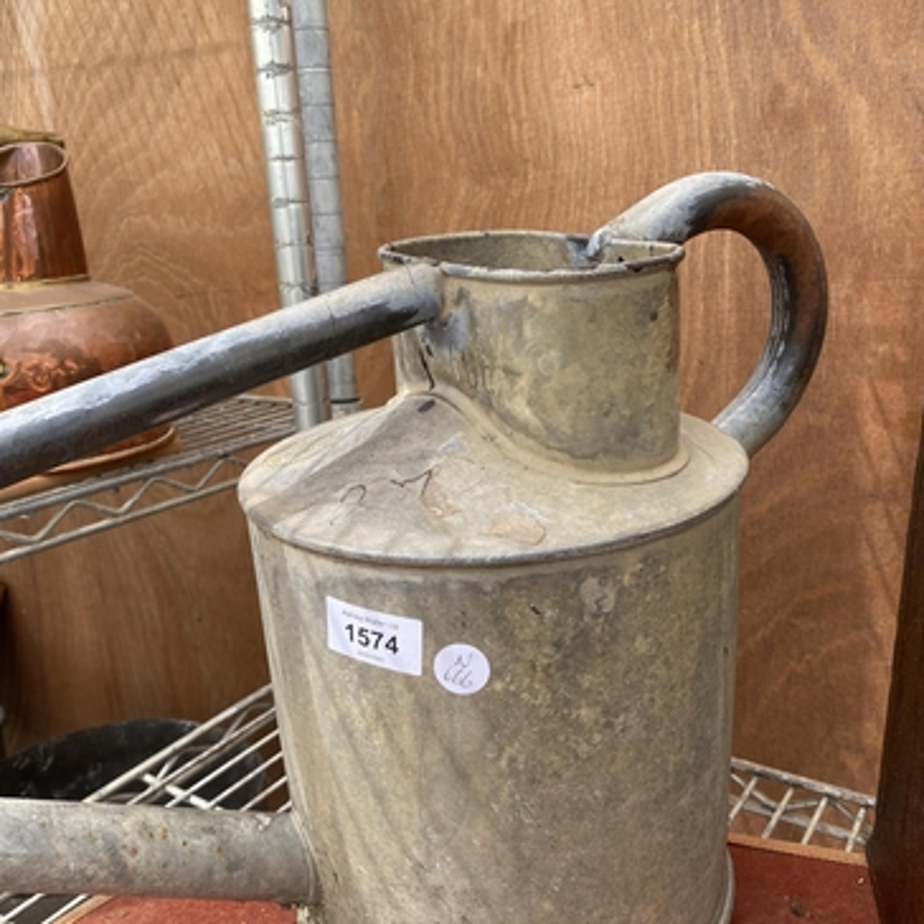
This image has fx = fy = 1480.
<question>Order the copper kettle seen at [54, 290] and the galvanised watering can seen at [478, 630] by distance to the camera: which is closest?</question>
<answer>galvanised watering can</answer>
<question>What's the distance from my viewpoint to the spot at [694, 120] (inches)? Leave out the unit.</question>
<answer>31.8</answer>
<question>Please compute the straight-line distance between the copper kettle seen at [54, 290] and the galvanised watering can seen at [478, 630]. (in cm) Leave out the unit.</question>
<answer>36.8</answer>
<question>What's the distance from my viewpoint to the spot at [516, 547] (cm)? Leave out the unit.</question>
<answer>58.6</answer>
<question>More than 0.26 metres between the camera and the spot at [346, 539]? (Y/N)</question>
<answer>Y</answer>
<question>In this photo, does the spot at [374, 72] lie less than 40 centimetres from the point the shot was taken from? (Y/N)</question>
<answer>N</answer>
